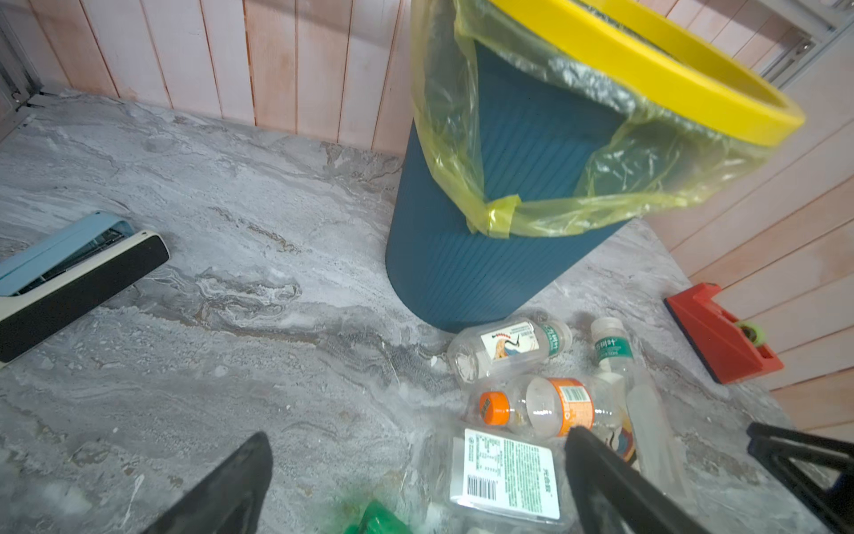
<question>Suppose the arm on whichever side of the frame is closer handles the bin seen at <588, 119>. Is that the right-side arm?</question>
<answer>yes</answer>
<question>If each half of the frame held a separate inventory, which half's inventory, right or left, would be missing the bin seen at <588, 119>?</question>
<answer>left</answer>
